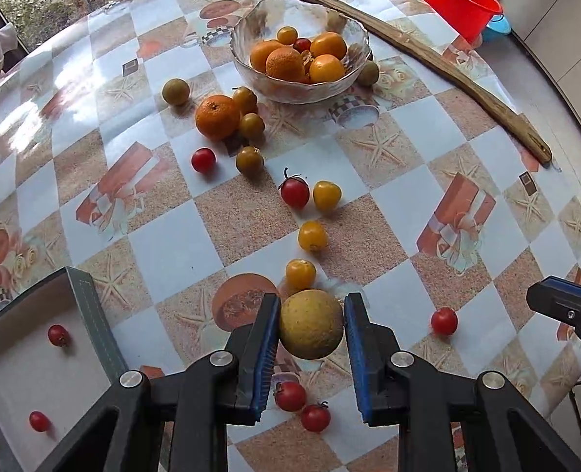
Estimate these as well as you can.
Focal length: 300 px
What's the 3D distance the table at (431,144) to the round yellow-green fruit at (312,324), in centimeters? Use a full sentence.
A straight line from the table at (431,144) to the round yellow-green fruit at (312,324) would be 23.2 cm long.

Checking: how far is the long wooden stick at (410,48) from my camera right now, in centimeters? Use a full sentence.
Looking through the camera, the long wooden stick at (410,48) is about 27.3 cm away.

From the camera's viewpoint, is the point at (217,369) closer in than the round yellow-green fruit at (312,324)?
yes

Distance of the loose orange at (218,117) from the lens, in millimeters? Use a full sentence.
The z-distance from the camera to the loose orange at (218,117) is 224 mm.

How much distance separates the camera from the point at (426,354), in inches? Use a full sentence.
From the viewpoint of this photo, the point at (426,354) is 8.4 in away.

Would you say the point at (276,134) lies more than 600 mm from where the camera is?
no

